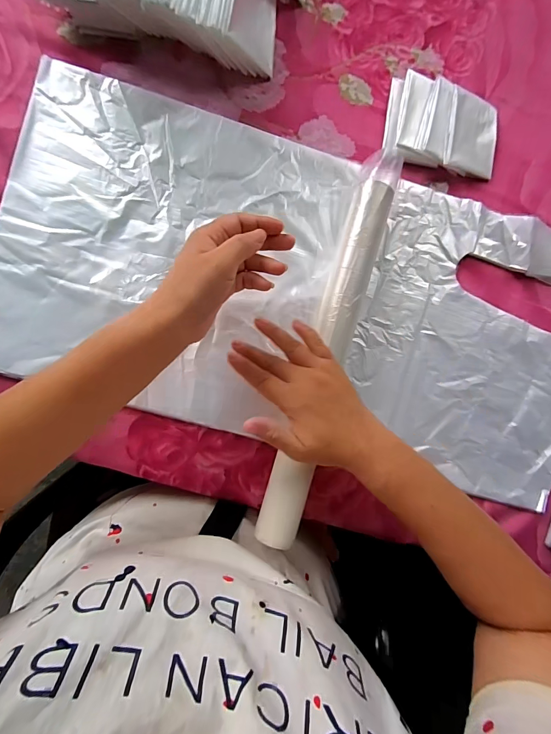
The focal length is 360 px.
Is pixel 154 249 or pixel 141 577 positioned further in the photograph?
pixel 154 249

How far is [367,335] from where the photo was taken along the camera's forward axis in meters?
0.381

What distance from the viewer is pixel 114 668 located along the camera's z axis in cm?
19.3

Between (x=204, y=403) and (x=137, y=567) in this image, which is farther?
(x=204, y=403)

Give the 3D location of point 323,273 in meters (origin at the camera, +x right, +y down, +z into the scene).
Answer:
(0.050, -0.096, 0.369)

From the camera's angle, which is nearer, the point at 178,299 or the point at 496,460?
the point at 178,299

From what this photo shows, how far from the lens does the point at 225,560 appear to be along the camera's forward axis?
0.308 m

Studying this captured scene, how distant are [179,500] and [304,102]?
445 mm

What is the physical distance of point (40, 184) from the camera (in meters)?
0.348

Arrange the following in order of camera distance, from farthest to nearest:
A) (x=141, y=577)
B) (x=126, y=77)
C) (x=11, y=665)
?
1. (x=126, y=77)
2. (x=141, y=577)
3. (x=11, y=665)

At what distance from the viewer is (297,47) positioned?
1.244ft

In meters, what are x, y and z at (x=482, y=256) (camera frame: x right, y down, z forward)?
(0.227, -0.122, 0.395)

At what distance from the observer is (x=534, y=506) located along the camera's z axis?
0.387 m

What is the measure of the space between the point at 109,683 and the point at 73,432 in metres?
0.162

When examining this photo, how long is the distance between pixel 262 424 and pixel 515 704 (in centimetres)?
24.1

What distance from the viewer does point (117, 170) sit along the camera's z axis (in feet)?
1.170

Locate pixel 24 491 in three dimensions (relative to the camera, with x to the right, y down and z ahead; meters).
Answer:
(-0.190, 0.095, 0.272)

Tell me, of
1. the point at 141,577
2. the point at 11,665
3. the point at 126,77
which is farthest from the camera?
the point at 126,77

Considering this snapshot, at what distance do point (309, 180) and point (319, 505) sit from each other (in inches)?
13.46

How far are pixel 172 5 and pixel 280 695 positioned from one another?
54.0cm

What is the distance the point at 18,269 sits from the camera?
0.345 m

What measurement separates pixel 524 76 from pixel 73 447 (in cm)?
59.9

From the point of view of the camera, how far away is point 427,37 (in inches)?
15.54
